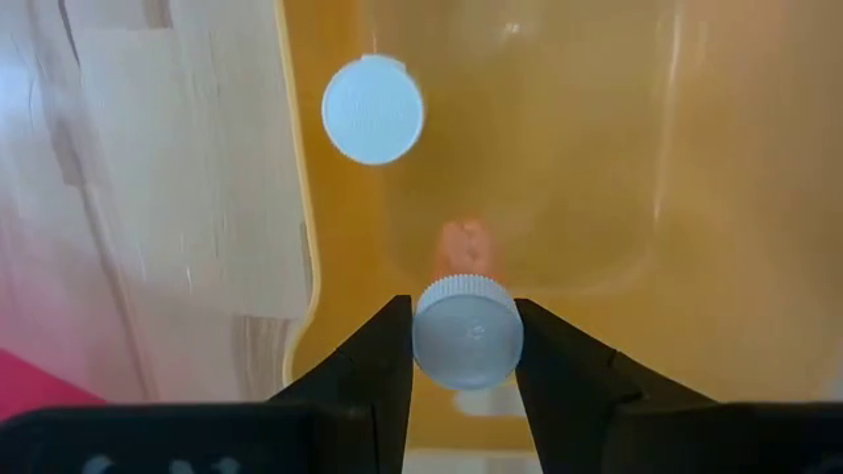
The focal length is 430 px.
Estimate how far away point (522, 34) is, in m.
0.154
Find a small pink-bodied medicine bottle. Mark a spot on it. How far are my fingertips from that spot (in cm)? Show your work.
Where the fingertips would meet: at (465, 315), depth ≈ 11.0 cm
Small pink-bodied medicine bottle: at (469, 328), depth ≈ 9.1 cm
Forward = object depth − fingertip depth = 9.1 − 11.0 = -1.9 cm
Right of the fingertips ≈ -0.1 cm
Down from the fingertips ≈ 0.0 cm
Distance = √(forward² + right² + down²) = √((-1.9)² + (-0.1)² + 0.0²) = 1.9 cm
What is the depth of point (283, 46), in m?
0.116
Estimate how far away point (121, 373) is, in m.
0.228
